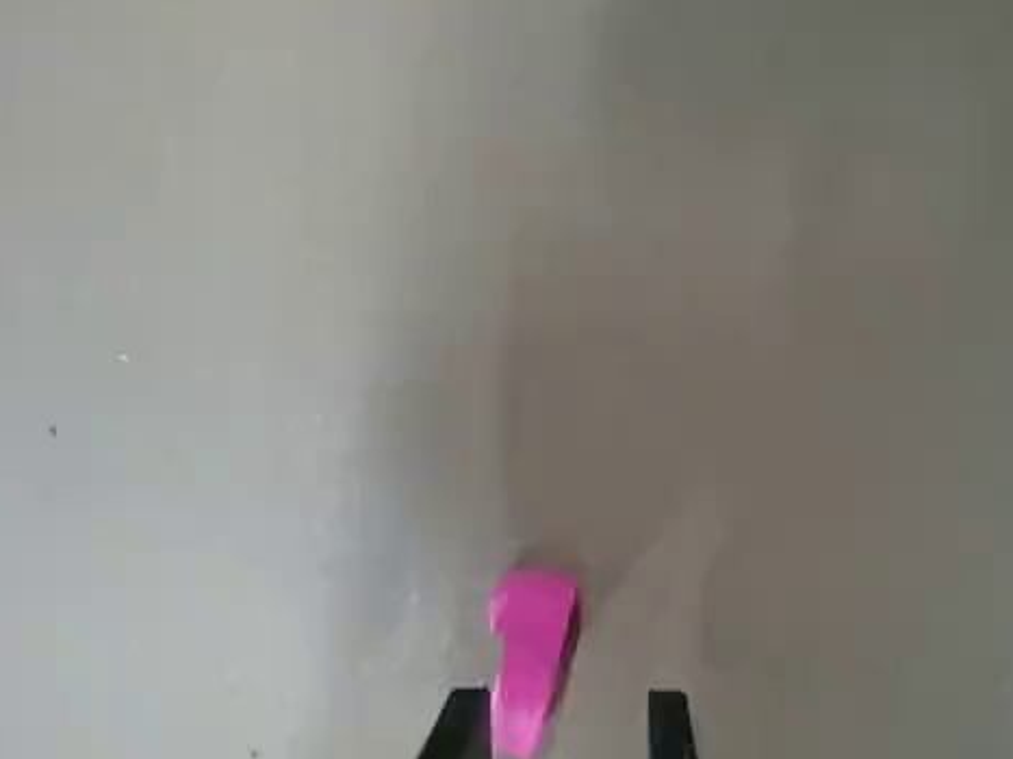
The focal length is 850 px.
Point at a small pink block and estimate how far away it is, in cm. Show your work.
Location: (536, 599)
Opposite edges: (515, 754), (537, 569)
Size in the image = √((537 − 515)² + (754 − 569)²) = 186 px
Physical size ≈ 3.9 cm
Distance from the camera = focal length × physical size ÷ size in the image = 850 × 3.9 ÷ 186 = 17.8 cm
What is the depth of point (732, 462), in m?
0.17
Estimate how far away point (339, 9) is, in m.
0.15
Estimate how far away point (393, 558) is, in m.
0.18
